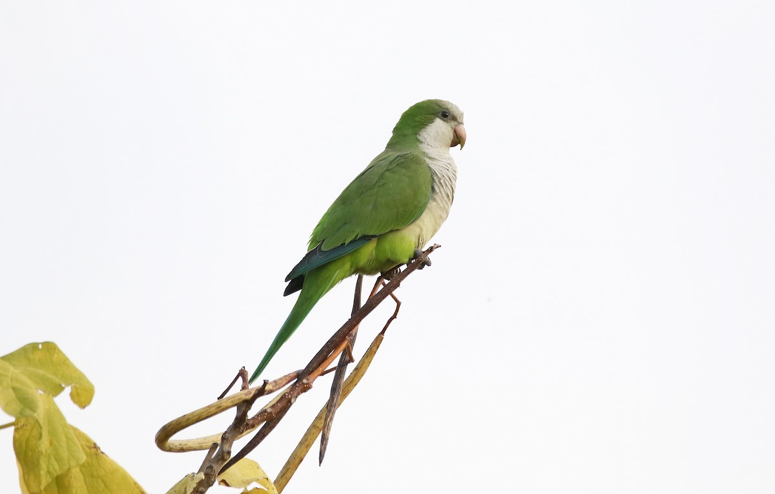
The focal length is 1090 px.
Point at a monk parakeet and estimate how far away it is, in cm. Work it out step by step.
Position in the image: (380, 211)
Edges: (250, 381), (462, 113)
Apparent size = √((462 - 250)² + (381 - 113)²) = 342 px
Actual size ≈ 27.8 cm
Distance from the camera = focal length · actual size / apparent size = 1090 · 27.8 / 342 = 88.6 cm
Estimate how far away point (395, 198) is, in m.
0.89
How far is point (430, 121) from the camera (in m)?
1.02
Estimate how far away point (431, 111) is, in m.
1.02
